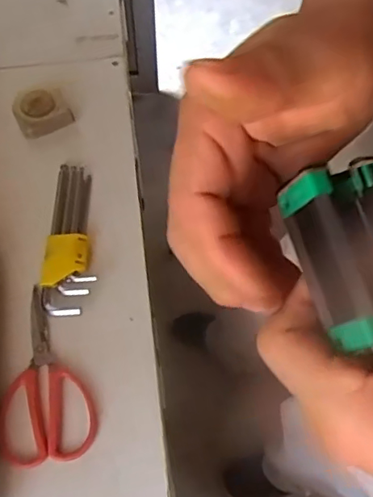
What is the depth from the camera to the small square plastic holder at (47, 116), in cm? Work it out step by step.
Opposite edges: (16, 121), (65, 100)
Actual span across the line of sight ~ 7.1 cm
Apparent span = sqrt((65 - 16)**2 + (121 - 100)**2) = 53 px
Focal length ~ 530 px
Distance from the camera = focal length * actual span / apparent span = 530 * 7.1 / 53 = 71.0 cm
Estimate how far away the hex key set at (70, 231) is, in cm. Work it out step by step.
Opposite edges: (83, 166), (54, 317)
Actual span across the line of sight ~ 18.2 cm
Apparent span = sqrt((83 - 54)**2 + (317 - 166)**2) = 154 px
Distance from the camera = focal length * actual span / apparent span = 530 * 18.2 / 154 = 62.6 cm
